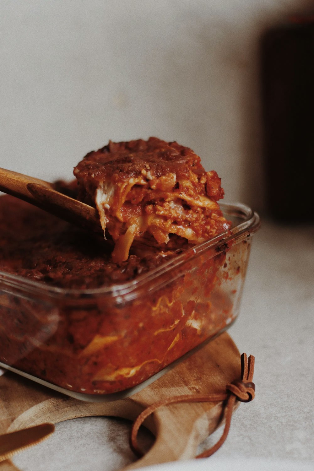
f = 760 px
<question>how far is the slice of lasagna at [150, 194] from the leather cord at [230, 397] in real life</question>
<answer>13.0 cm</answer>
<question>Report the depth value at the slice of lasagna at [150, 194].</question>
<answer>46.4 cm</answer>
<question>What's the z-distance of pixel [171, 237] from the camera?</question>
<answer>47.8 cm</answer>
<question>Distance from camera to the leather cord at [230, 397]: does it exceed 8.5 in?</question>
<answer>yes</answer>
